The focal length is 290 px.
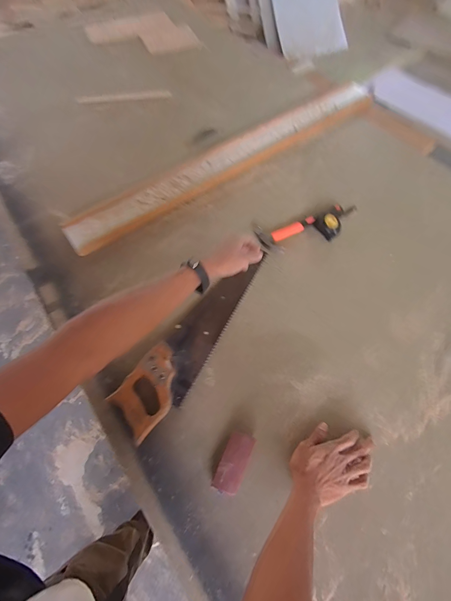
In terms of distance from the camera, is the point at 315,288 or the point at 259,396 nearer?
the point at 259,396

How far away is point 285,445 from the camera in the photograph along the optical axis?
56.8cm

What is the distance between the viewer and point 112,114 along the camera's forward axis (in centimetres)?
101.7

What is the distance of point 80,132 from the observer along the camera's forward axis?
1000 mm

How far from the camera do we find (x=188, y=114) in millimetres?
1068

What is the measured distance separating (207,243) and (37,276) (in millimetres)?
455

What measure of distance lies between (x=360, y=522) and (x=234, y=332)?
0.424m

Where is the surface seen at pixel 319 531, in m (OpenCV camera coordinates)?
(0.169, 0.418, 0.516)

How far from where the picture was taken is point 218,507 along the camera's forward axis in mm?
523

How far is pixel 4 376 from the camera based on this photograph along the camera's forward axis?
289 mm

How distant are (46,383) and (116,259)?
52.6 cm

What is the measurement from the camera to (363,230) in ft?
2.668

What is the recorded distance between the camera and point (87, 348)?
347 mm

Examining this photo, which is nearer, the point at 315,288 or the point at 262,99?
the point at 315,288

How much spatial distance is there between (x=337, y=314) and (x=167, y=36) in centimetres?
147.8

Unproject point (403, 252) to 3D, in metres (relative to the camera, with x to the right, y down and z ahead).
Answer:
(0.490, -0.132, 0.785)

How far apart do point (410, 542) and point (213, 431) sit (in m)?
0.397

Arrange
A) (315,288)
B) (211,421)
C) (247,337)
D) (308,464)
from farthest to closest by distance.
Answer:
1. (315,288)
2. (247,337)
3. (211,421)
4. (308,464)

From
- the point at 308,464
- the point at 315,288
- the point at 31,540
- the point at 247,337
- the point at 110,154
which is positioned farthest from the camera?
the point at 31,540

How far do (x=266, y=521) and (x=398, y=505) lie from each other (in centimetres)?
24.9

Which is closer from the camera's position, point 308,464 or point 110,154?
point 308,464

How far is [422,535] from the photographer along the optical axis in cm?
51.4

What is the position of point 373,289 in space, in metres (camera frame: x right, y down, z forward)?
(0.385, -0.028, 0.746)
